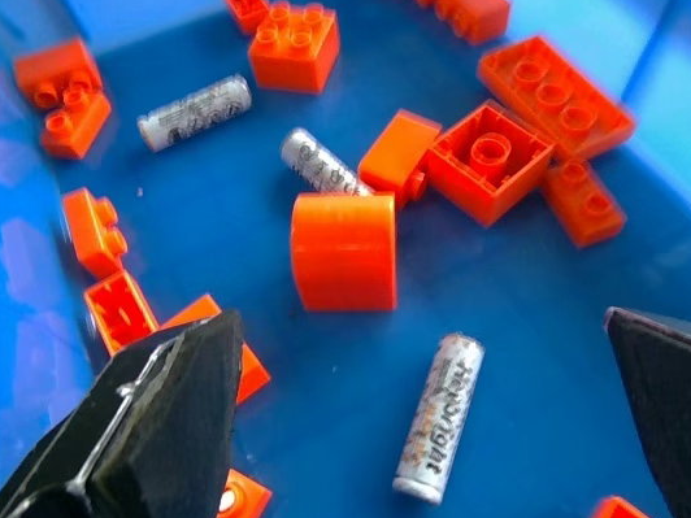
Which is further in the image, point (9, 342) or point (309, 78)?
point (309, 78)

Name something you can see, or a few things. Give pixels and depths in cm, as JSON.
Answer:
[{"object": "orange block", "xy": [342, 249], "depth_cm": 15.1}]

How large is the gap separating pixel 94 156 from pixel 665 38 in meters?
0.22

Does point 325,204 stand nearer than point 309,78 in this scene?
Yes

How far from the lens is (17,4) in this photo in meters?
0.23

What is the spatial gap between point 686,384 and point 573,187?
0.385ft

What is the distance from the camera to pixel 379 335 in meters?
0.17

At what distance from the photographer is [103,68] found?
0.25 metres

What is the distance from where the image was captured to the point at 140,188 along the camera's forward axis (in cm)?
20.7

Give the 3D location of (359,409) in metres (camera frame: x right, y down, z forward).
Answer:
(0.004, 0.046, 0.153)

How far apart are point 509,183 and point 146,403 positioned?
0.450ft

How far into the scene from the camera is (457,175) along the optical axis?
174 millimetres

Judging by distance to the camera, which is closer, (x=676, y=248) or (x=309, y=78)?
(x=676, y=248)

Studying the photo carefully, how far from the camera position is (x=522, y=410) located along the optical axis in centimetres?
14.9

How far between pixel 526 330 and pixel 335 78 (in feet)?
0.45

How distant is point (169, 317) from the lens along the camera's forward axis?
0.17 meters

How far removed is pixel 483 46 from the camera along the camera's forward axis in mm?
230

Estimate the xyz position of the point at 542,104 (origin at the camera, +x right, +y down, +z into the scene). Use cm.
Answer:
(7.5, -5.9, 19.2)
